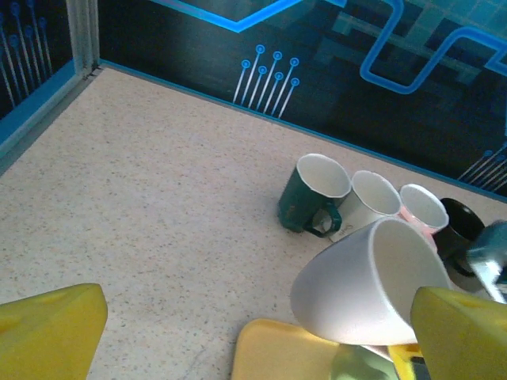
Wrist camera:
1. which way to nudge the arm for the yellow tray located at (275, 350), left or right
Right.
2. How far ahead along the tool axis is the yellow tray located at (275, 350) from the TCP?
173 mm.
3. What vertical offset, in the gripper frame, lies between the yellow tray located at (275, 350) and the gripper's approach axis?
Down 266 mm.
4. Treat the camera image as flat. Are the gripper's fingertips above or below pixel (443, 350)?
Above.
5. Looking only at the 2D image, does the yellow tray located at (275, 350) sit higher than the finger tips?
No.
